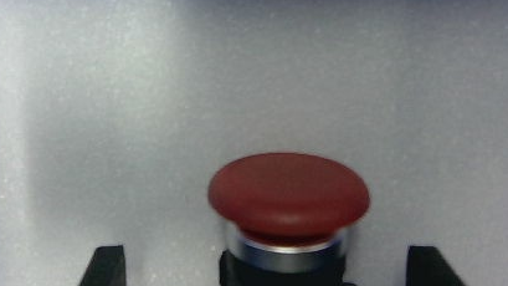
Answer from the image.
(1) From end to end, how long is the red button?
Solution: approximately 0.038 metres
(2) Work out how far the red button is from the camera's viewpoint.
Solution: approximately 0.131 metres
